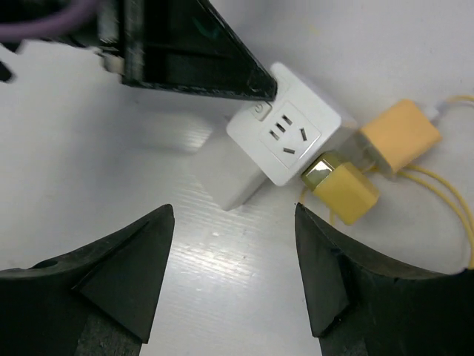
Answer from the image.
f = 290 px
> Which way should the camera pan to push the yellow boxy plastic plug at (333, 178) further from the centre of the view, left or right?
Left
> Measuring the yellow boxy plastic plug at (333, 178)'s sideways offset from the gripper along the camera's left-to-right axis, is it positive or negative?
Positive
